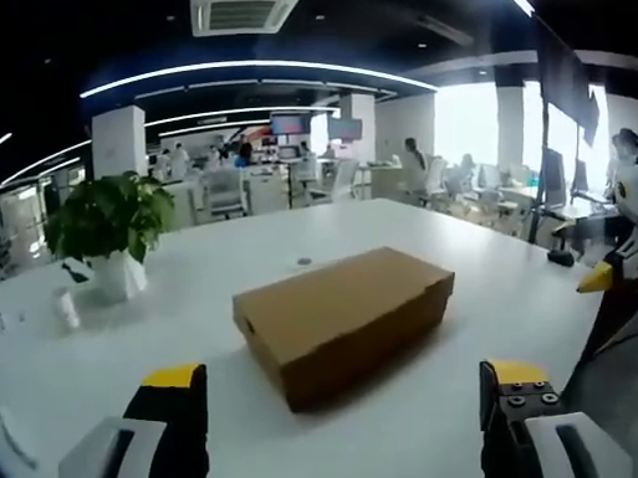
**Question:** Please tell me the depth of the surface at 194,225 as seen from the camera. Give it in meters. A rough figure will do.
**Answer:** About 3.03 m

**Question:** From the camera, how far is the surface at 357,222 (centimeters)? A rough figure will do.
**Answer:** About 97 cm

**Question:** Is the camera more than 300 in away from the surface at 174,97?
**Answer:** No

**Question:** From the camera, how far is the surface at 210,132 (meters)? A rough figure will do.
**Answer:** About 5.93 m

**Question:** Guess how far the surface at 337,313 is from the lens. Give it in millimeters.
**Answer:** About 299 mm

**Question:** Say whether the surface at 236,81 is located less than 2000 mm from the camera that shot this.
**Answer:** No

